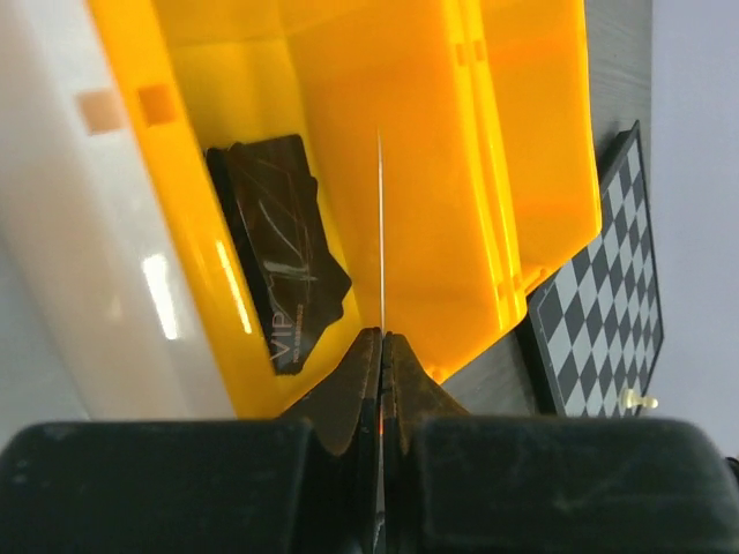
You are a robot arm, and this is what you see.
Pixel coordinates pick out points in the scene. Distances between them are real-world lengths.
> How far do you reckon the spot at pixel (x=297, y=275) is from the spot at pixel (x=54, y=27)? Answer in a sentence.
The Euclidean distance from the spot at pixel (x=297, y=275) to the spot at pixel (x=54, y=27) measures 0.137 m.
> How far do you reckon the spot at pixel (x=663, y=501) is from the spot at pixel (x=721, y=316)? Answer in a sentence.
The Euclidean distance from the spot at pixel (x=663, y=501) to the spot at pixel (x=721, y=316) measures 0.759 m.
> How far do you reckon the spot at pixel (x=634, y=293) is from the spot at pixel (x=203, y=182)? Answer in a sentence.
The Euclidean distance from the spot at pixel (x=634, y=293) to the spot at pixel (x=203, y=182) measures 0.552 m.
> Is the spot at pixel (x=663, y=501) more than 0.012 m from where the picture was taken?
Yes
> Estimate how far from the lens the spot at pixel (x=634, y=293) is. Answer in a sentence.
The depth at the spot at pixel (x=634, y=293) is 0.542 m.
